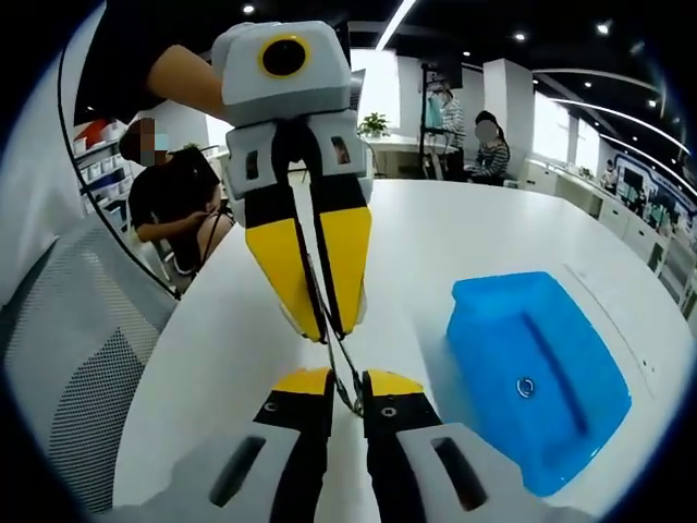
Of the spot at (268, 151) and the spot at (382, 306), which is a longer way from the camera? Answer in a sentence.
The spot at (382, 306) is further.
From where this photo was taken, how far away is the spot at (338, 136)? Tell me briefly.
Roughly 112mm.
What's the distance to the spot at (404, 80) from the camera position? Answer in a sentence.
It's roughly 3060mm from the lens.
